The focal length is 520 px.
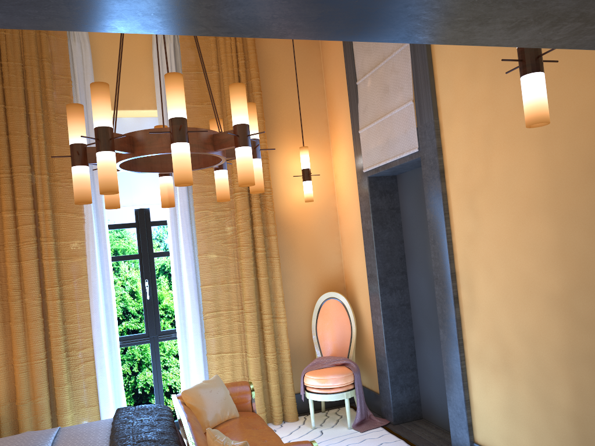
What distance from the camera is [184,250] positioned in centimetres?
460

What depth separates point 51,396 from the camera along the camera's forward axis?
13.9ft

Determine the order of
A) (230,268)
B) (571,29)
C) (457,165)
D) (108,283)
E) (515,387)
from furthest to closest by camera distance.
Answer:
(230,268), (108,283), (457,165), (515,387), (571,29)

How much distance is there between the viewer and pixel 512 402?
3050 mm

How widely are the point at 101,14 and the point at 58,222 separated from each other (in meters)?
3.64

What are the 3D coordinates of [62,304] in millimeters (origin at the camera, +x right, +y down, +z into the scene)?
(-1953, 584, 4281)

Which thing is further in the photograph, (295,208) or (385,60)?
(295,208)

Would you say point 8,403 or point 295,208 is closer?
point 8,403

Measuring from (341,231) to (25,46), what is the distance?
324cm

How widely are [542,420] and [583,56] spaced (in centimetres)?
191

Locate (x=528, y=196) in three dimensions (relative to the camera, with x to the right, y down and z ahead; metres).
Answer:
(1.25, -0.20, 2.79)

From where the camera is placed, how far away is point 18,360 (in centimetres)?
408

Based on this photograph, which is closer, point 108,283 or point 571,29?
point 571,29

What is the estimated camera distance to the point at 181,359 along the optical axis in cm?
460

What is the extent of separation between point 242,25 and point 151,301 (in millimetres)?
4061

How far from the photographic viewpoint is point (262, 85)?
5093 mm

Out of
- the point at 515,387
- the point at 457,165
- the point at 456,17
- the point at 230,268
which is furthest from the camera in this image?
the point at 230,268

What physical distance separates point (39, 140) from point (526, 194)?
146 inches

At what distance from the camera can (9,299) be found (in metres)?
4.10

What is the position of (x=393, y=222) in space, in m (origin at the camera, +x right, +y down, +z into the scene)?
(0.85, -0.10, 4.55)

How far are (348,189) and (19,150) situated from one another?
2874 mm

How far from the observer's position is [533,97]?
6.51ft

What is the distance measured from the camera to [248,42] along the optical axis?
192 inches
